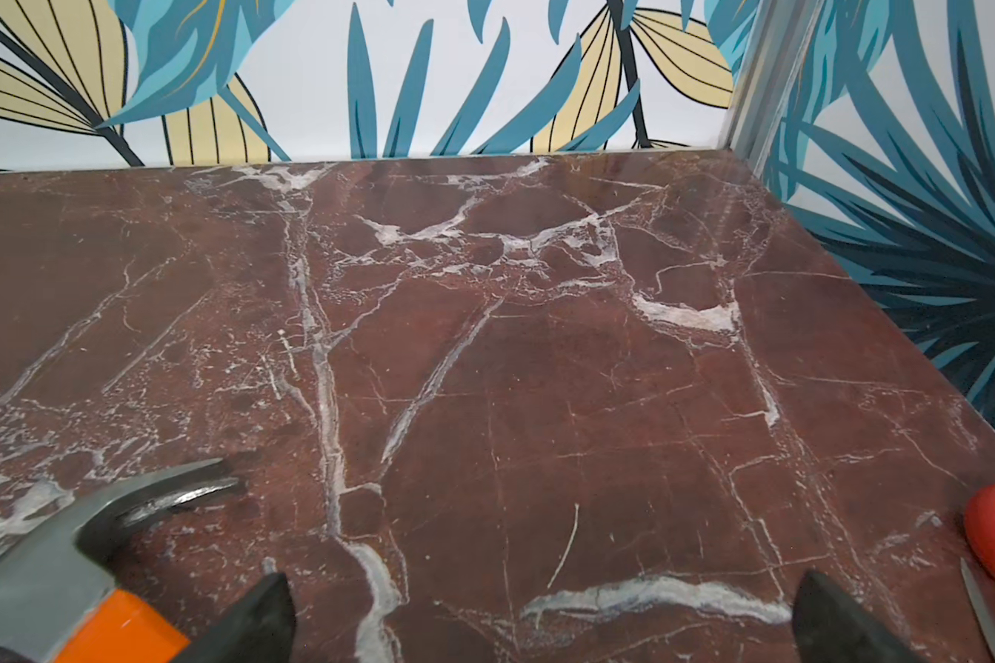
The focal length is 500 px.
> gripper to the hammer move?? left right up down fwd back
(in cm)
15.8 cm to the left, then 6.2 cm down, then 3.8 cm forward
